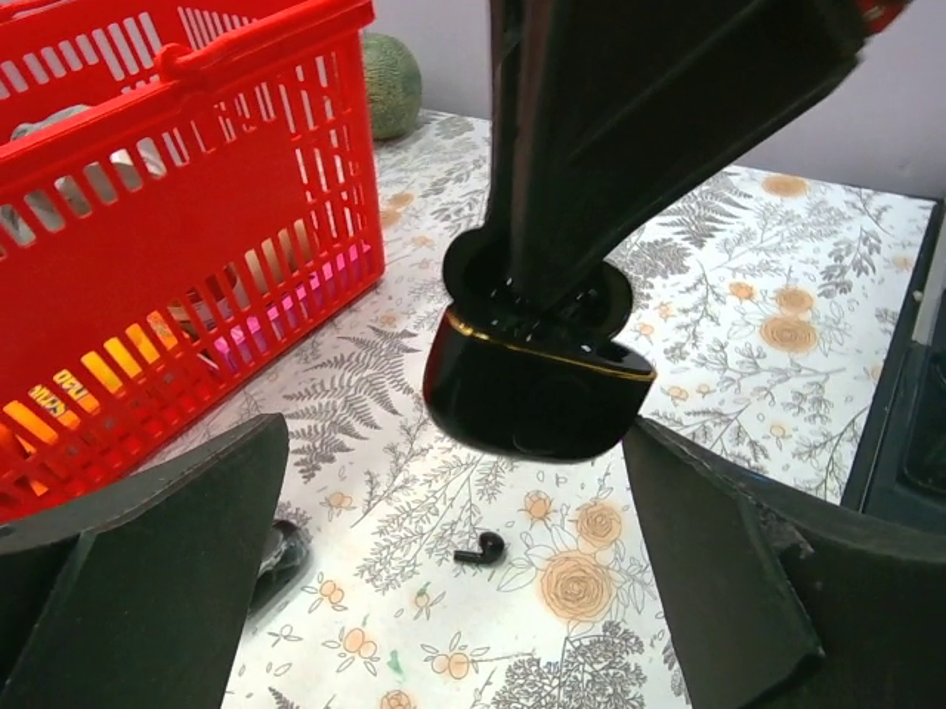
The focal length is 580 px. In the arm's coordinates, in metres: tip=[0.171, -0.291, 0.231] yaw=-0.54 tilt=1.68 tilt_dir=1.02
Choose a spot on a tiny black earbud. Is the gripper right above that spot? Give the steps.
Tiny black earbud: at (491, 542)
Spot straight below the gripper: (456, 429)
Error right in the image ≈ -0.002 m
Error up in the image ≈ 0.076 m (measured parallel to the ground, though from here the point appears below the landing spot)
Image right, in the arm's axes = (cos(yaw), sin(yaw)) = (cos(-0.54), sin(-0.54)) = (0.858, -0.514)
Image up, in the arm's axes = (-sin(yaw), cos(yaw)) = (0.514, 0.858)
Move = error right × image right + error up × image up = -0.002 × (0.858, -0.514) + 0.076 × (0.514, 0.858) = (0.037, 0.066) m
Goal = tip + move = (0.171, -0.291) + (0.037, 0.066) = (0.208, -0.225) m
Length of the move = √(0.037² + 0.066²) = 0.076 m
Lined up (within 0.02 m)? 0.076 ≥ 0.02, so no
